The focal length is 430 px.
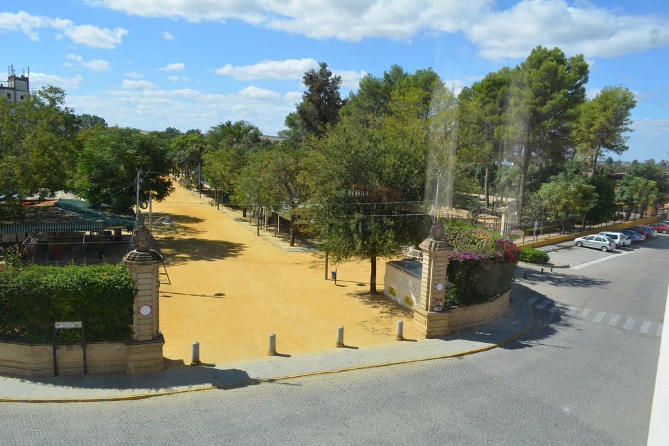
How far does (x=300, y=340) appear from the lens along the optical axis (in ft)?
49.2

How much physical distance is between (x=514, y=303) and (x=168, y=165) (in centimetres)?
2471

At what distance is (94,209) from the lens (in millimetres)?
29219

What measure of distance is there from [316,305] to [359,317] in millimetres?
2220

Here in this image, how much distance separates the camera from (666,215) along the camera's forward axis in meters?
64.4

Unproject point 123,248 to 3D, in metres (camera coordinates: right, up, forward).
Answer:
(-14.49, -1.75, 29.89)

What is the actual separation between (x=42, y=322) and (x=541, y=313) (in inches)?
730

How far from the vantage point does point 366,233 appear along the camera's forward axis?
61.5ft

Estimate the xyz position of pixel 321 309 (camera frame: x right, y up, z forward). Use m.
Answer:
(-0.57, -3.71, 18.56)

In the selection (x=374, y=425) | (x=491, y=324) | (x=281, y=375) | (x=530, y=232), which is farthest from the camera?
(x=530, y=232)

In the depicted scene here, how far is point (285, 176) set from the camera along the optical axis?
109 feet

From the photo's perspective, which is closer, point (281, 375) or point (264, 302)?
point (281, 375)

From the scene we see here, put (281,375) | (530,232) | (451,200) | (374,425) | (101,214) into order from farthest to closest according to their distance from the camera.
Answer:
(530,232) > (101,214) > (451,200) > (281,375) > (374,425)

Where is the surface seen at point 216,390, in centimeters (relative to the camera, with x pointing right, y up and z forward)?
(-301, -429, 1109)

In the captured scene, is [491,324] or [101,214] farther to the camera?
[101,214]

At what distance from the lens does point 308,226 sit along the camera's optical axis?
76.2 feet

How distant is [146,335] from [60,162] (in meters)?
17.7

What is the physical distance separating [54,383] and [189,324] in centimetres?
540

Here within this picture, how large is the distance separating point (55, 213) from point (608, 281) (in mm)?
32602

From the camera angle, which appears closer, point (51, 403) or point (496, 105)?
point (51, 403)

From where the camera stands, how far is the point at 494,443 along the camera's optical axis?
9.18 metres

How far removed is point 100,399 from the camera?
1040 cm

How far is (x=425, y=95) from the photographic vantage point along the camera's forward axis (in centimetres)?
4066
